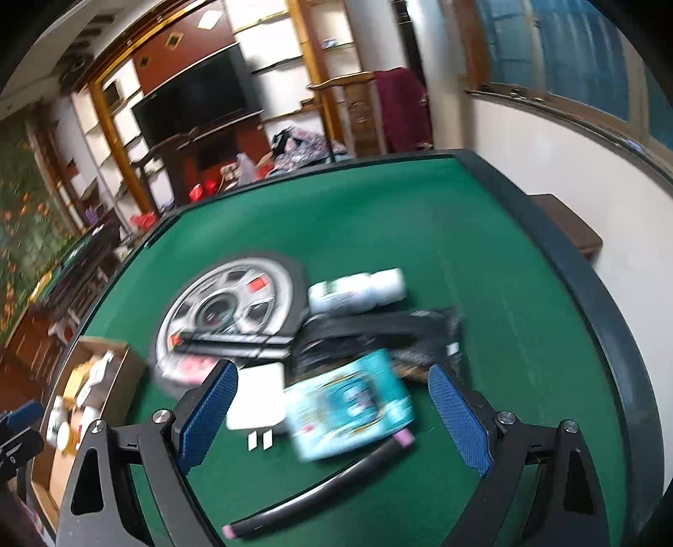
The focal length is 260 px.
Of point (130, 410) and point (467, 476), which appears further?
point (130, 410)

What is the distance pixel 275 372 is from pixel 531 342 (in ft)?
0.701

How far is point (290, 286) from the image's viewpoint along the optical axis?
0.288 metres

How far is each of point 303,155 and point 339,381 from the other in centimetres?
175.2

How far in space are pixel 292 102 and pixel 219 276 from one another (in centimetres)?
200.8

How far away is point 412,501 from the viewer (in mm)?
117

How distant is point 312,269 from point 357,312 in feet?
0.341

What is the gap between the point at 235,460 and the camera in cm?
16.0

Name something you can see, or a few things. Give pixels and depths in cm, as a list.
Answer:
- teal packet (348, 410): 15.1 cm
- white bottle (358, 288): 21.8 cm
- black pouch (378, 332): 17.2 cm
- white charger (256, 398): 17.2 cm
- black remote (236, 338): 22.8 cm

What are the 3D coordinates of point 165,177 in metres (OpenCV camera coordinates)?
(-1.744, -1.185, 2.110)

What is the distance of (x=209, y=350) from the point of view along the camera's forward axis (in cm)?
22.6

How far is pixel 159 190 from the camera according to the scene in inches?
87.01

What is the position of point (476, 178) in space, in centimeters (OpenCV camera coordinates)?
(26.1, -20.4, 38.4)

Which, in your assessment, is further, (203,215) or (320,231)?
(203,215)

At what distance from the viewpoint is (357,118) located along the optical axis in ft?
3.193

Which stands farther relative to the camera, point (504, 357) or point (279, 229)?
point (279, 229)

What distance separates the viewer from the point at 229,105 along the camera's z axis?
1567mm

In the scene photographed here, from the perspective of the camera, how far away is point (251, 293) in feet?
0.965
